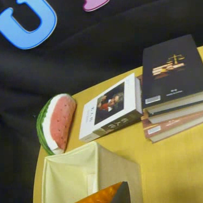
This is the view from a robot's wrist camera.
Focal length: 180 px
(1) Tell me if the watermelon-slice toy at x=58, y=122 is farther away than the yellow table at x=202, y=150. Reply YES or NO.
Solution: YES
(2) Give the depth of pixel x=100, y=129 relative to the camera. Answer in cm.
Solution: ~56.4 cm
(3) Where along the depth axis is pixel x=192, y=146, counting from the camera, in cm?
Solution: ~38.3 cm
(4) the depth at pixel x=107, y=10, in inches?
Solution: ~24.8 in
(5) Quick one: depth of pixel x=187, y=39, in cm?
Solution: ~49.0 cm
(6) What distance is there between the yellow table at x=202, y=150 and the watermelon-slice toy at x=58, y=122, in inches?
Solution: ~20.6 in
